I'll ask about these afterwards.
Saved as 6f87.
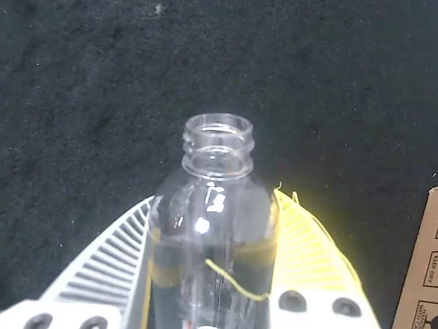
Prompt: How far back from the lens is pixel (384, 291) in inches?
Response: About 7.7in.

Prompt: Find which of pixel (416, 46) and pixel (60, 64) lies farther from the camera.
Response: Pixel (416, 46).

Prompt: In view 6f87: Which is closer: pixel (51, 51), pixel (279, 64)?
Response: Pixel (51, 51).

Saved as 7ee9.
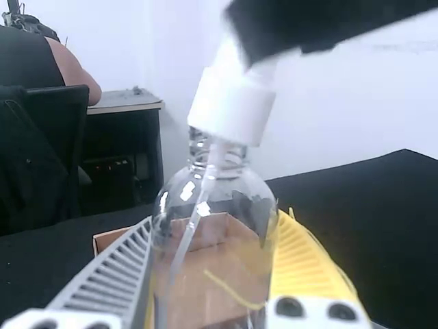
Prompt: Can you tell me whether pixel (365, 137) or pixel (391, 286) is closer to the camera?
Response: Pixel (391, 286).

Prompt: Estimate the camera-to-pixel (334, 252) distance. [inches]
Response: About 16.0in.

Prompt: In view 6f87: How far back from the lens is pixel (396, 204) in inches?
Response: About 8.5in.

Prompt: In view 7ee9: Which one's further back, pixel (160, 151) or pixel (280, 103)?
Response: Pixel (160, 151).

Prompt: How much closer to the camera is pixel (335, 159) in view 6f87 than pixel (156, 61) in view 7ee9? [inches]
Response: 63.3in.

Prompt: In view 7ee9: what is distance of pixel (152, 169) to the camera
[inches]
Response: About 71.0in.

